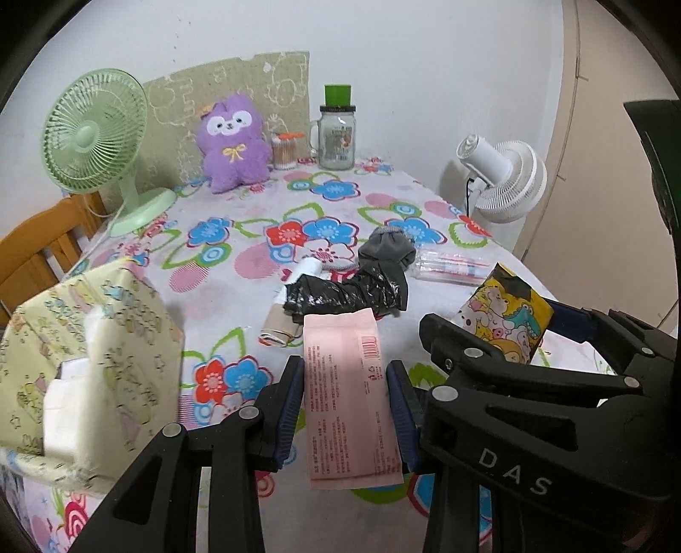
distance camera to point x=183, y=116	15.7 inches.
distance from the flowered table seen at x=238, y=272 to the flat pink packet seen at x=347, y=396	8.5 inches.
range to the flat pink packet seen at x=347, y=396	4.4 inches.
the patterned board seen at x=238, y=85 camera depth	15.8 inches.
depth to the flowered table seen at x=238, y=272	10.9 inches.
